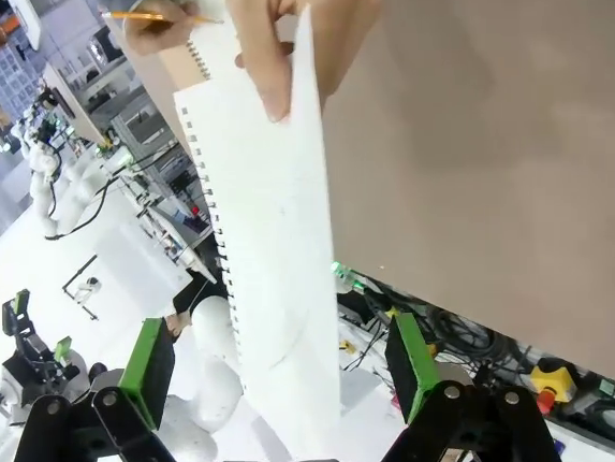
Along the optical axis, the surface at 362,186 is offset behind the surface at 439,447 by 36cm.
The distance from the camera to the surface at 209,51 is 44cm.
The distance from the camera to the surface at 209,261 is 253cm.
Between the surface at 148,421 and the surface at 394,61, the more distant from the lens is the surface at 394,61.
Relative to the camera, the surface at 232,51 sits at a depth of 41cm.
The estimated distance from the surface at 209,51 to the surface at 362,186 is 26cm.
